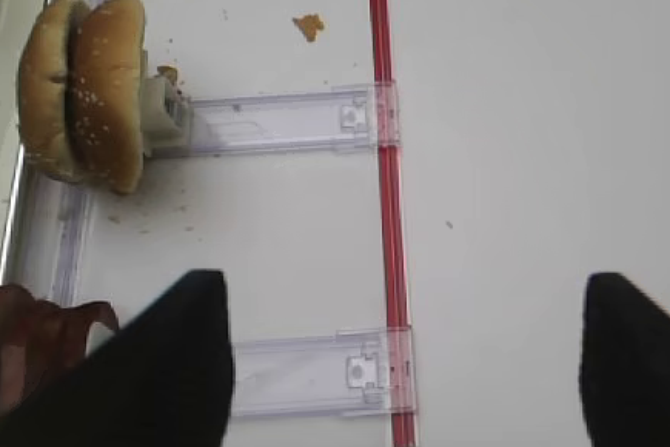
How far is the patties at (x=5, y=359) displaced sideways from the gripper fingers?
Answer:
Probably 156 mm to the left.
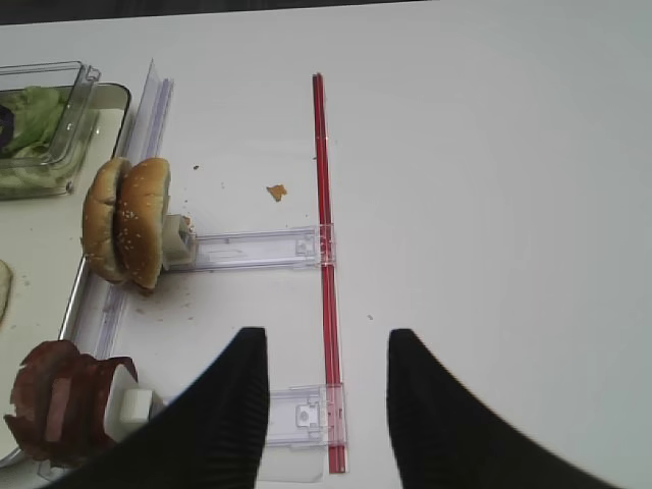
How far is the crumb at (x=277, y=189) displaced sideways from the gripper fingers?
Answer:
Probably 44 mm to the left.
